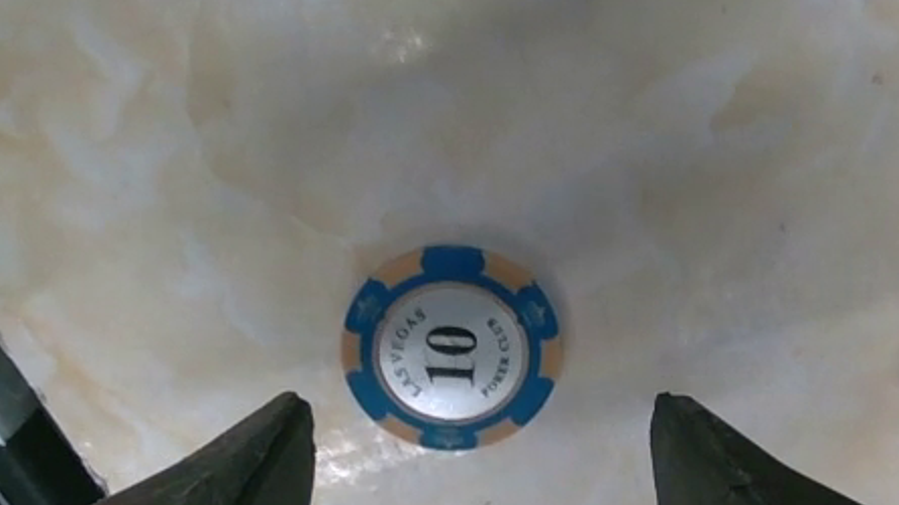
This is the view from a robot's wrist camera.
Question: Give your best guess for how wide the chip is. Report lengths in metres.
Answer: Looks like 0.040 m.

